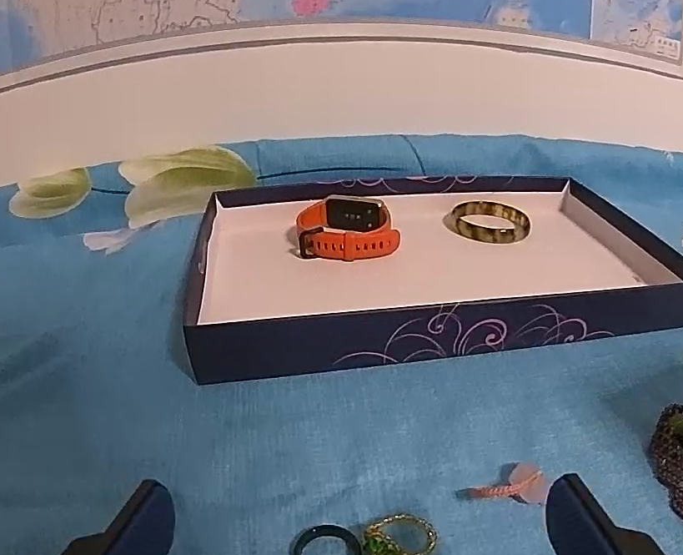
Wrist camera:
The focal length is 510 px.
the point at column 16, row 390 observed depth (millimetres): 220
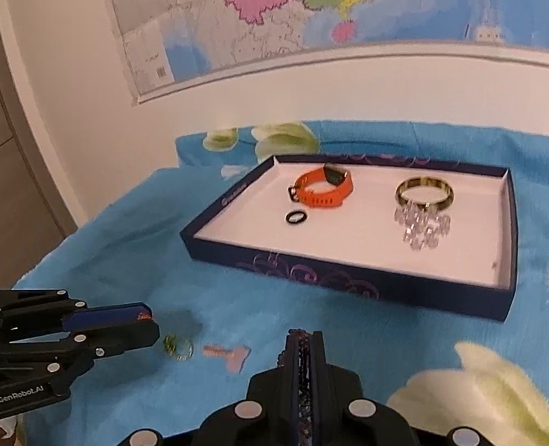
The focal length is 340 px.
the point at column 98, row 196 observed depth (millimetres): 1111
